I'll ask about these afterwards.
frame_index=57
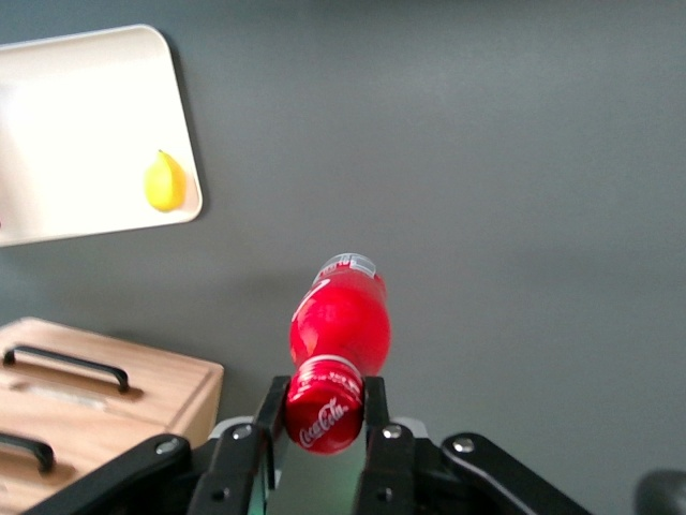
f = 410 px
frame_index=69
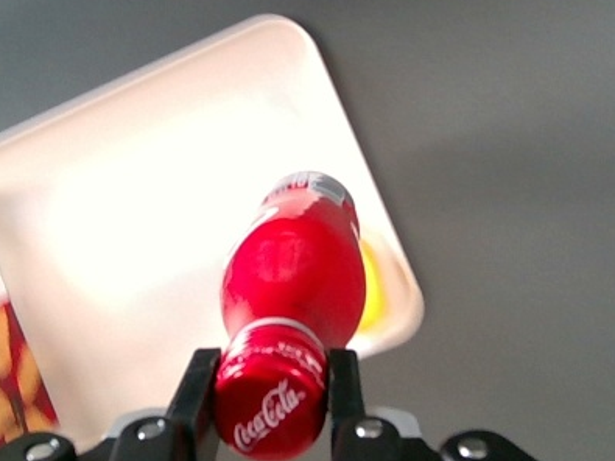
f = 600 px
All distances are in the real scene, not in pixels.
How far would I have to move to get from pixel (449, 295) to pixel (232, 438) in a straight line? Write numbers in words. Thirty-five centimetres.
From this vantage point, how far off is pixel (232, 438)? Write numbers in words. Fourteen centimetres.
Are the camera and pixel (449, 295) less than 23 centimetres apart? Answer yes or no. No.
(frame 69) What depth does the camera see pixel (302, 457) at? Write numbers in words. Fifty-one centimetres.
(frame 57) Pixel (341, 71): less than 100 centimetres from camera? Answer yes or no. Yes.
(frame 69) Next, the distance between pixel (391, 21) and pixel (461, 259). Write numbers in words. Eighteen centimetres.
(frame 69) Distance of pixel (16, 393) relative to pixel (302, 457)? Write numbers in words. Twenty-three centimetres.
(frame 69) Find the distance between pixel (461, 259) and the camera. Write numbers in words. Forty-six centimetres.
